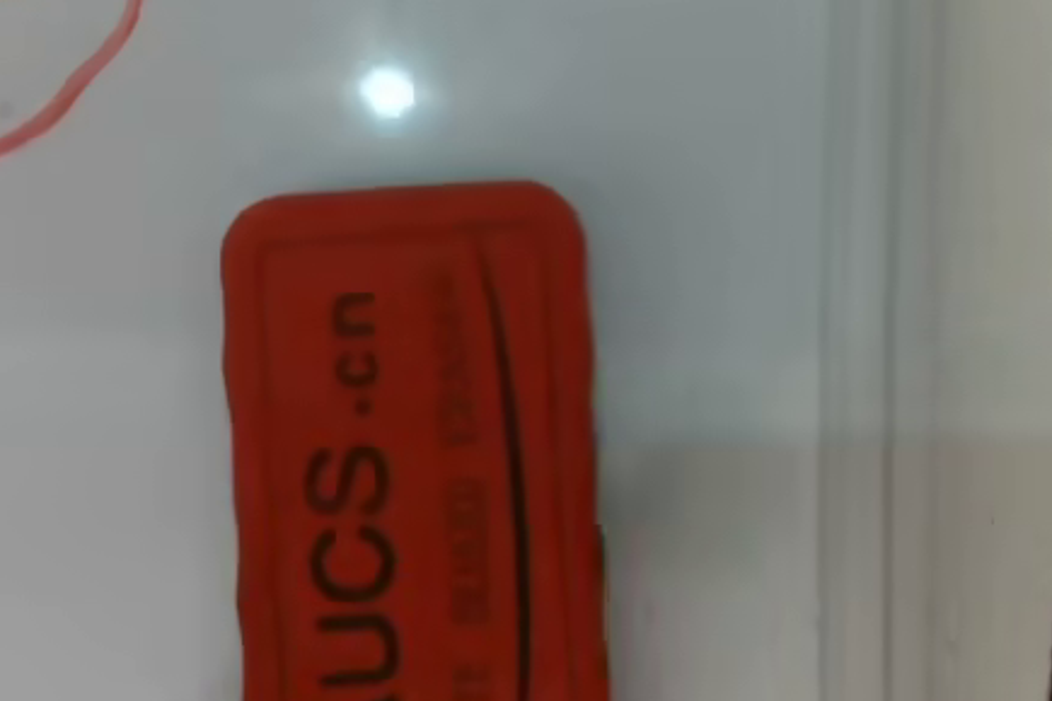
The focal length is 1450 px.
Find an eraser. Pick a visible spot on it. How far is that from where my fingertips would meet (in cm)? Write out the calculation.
Where the fingertips would meet: at (505, 637), depth ≈ 12.0 cm
Eraser: at (407, 325), depth ≈ 22.7 cm
Ahead = object depth - fingertip depth = 22.7 - 12.0 = 10.7 cm
Right of the fingertips ≈ -1.1 cm
Down from the fingertips ≈ -2.1 cm
Total distance = sqrt(ahead^2 + right^2 + down^2) = sqrt(10.7^2 + (-1.1)^2 + (-2.1)^2) = 11.0 cm
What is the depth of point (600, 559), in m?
0.228
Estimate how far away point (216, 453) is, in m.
0.250
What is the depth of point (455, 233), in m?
0.228
